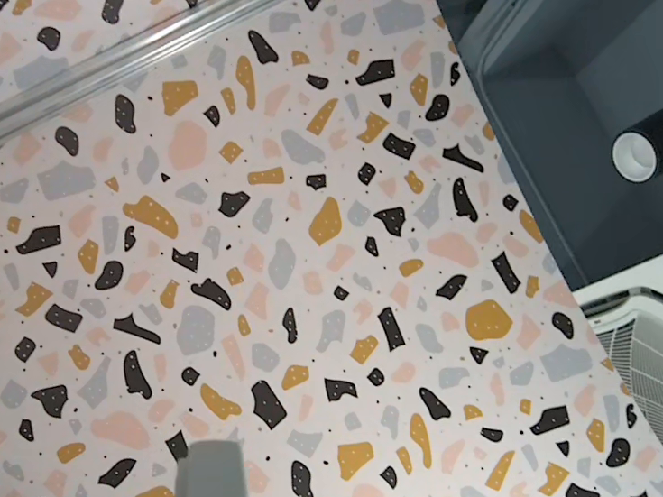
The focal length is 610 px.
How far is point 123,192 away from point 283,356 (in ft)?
0.95

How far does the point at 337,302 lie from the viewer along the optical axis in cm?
82.5

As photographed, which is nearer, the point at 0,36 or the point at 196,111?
the point at 0,36

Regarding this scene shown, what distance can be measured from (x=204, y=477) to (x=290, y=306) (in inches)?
28.37

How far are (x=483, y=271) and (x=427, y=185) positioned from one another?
0.441 feet

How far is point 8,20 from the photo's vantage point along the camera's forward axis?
2.091ft

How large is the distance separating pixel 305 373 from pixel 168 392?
0.591 feet

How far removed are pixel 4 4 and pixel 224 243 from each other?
351 millimetres

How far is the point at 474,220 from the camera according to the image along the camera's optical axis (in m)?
0.91

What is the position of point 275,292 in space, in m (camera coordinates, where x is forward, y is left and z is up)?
(0.802, 0.079, -0.058)

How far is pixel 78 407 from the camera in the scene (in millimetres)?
689

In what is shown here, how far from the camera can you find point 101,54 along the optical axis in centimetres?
77.4

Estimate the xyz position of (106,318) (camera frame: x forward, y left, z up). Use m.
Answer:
(0.728, 0.287, -0.083)

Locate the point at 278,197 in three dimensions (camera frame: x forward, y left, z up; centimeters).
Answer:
(83.4, 7.8, 5.9)

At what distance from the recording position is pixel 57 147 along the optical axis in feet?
2.50

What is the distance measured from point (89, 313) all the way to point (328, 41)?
1.546 ft

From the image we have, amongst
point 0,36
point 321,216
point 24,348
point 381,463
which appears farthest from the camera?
point 321,216

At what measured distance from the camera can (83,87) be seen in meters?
0.77

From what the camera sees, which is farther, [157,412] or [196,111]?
[196,111]

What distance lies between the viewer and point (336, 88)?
0.89m

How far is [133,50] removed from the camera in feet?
2.57

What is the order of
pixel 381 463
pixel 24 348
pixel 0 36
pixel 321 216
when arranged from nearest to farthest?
pixel 0 36 → pixel 24 348 → pixel 381 463 → pixel 321 216
